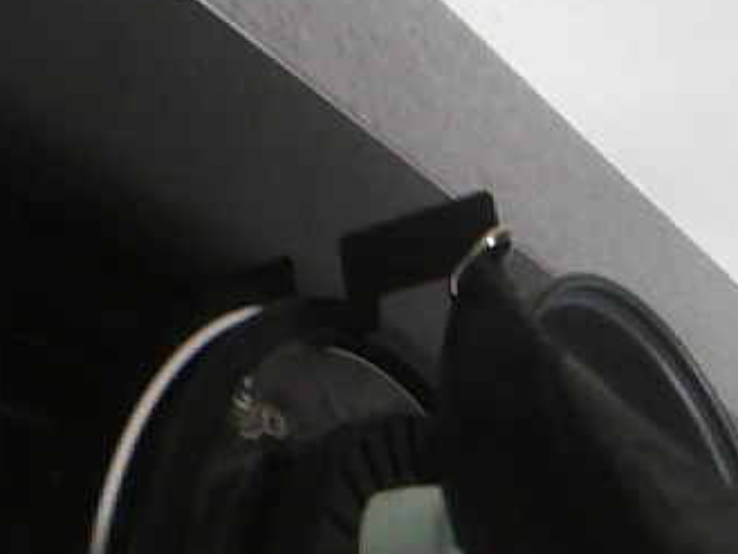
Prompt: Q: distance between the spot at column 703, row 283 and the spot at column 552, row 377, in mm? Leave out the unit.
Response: 580

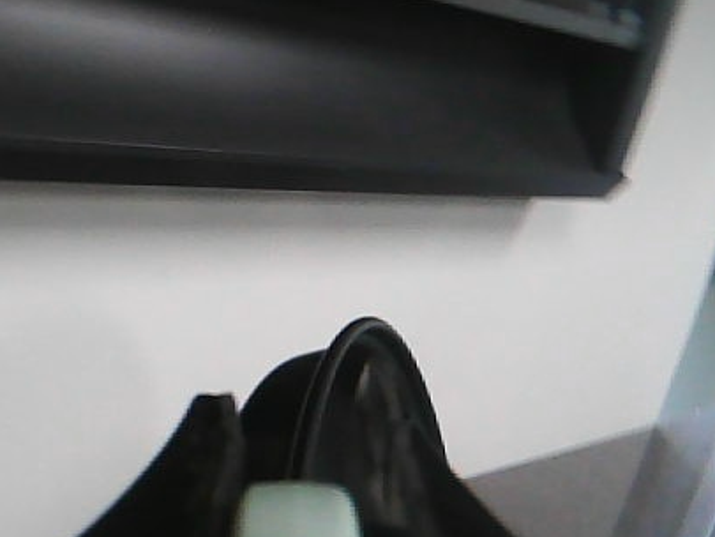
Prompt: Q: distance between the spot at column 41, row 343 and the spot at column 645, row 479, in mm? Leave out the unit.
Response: 733

